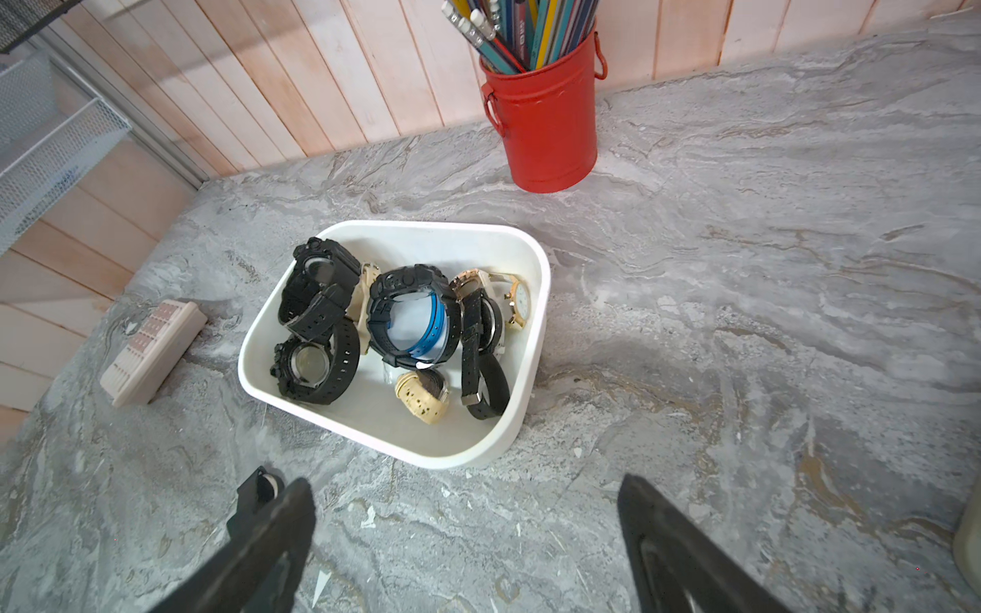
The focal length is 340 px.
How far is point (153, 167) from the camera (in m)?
0.638
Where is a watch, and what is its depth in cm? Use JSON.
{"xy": [325, 275], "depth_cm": 30.3}
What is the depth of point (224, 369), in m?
0.397
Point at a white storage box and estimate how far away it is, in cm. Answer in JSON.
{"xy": [498, 254], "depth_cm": 28.0}
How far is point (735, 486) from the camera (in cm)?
19.5
